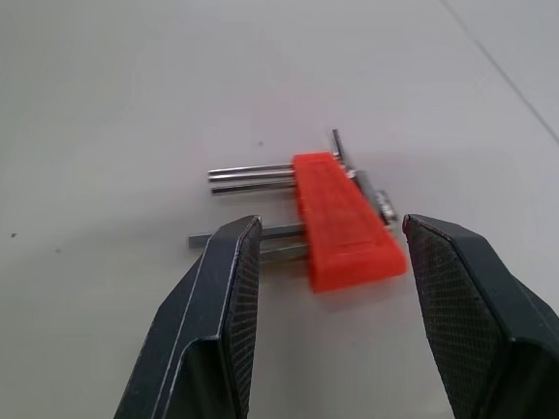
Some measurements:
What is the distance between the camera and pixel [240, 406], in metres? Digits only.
0.068
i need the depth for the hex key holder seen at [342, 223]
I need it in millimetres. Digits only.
121
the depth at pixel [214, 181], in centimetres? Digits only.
13.7
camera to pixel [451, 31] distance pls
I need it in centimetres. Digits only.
22.8
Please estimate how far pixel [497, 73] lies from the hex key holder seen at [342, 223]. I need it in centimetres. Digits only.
15.7
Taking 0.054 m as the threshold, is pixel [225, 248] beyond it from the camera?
Yes
